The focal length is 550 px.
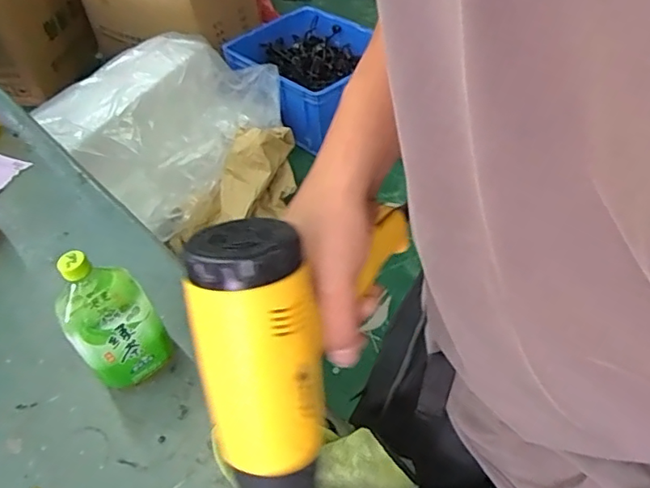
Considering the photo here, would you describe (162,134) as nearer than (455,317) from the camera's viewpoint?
No

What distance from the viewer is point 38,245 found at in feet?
2.98

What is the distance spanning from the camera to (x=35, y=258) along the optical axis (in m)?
0.89

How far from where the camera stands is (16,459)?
0.66m

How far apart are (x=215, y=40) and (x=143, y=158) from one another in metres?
0.70

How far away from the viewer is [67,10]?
251.3cm

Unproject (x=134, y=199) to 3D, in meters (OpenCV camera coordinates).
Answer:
(-0.596, -0.138, 1.716)

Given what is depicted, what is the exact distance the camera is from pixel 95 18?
2.21 meters

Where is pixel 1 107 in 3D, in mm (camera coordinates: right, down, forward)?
(-668, -283, 1131)

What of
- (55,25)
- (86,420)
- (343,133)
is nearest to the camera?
(343,133)

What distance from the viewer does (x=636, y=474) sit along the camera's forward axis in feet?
1.01

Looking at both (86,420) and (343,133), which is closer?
(343,133)

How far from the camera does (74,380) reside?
0.72 metres

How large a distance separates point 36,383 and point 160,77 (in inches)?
51.53

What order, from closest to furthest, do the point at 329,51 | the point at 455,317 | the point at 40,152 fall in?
1. the point at 455,317
2. the point at 40,152
3. the point at 329,51

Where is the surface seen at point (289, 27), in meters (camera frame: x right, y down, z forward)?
(-0.149, -0.899, 2.268)

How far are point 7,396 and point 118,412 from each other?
0.537 feet

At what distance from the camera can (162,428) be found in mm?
668

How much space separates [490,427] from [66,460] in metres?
0.51

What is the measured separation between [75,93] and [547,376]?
179.6 centimetres

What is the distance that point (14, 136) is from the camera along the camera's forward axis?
1136 millimetres

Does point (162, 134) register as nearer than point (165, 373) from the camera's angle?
No

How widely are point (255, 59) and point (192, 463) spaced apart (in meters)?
1.89
